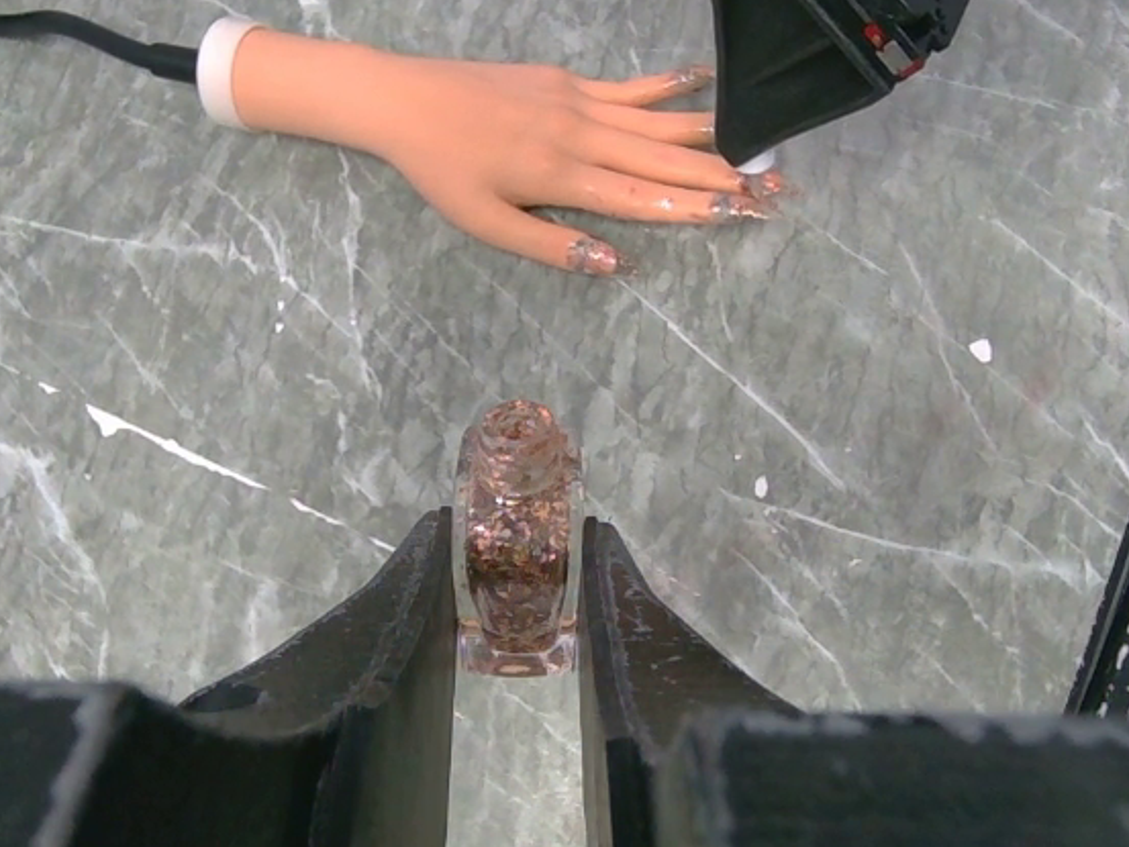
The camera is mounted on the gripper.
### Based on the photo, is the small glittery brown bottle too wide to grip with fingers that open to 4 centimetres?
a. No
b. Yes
a

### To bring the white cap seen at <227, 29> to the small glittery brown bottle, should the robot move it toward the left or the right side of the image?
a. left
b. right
b

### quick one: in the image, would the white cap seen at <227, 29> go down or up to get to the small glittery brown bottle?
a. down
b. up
a

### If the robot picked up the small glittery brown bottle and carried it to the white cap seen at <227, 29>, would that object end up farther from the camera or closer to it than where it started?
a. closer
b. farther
b

